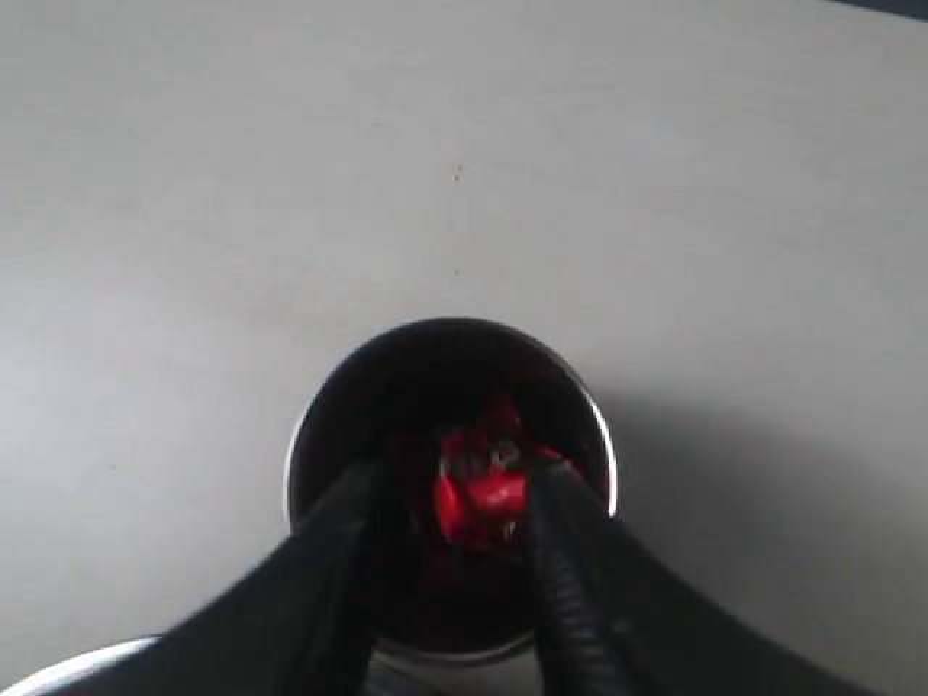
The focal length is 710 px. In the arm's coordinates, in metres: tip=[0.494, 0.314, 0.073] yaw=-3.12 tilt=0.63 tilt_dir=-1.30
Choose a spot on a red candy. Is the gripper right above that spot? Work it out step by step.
Red candy: at (486, 495)
Spot straight below the gripper: (488, 506)
Error right in the picture: about -0.001 m
Error up in the picture: about 0.002 m
Picture right, in the arm's axes = (cos(yaw), sin(yaw)) = (cos(-3.12), sin(-3.12)) = (-1.000, -0.022)
Picture up, in the arm's axes = (-sin(yaw), cos(yaw)) = (0.022, -1.000)
Move = error right * picture right + error up * picture up = -0.001 * (-1.000, -0.022) + 0.002 * (0.022, -1.000) = (0.001, -0.002) m
Target = tip + move = (0.494, 0.314) + (0.001, -0.002) = (0.495, 0.312) m
Distance to move = sqrt(0.001^2 + (-0.002)^2) = 0.002 m
Lined up (within 0.02 m)? 0.002 < 0.02, so yes
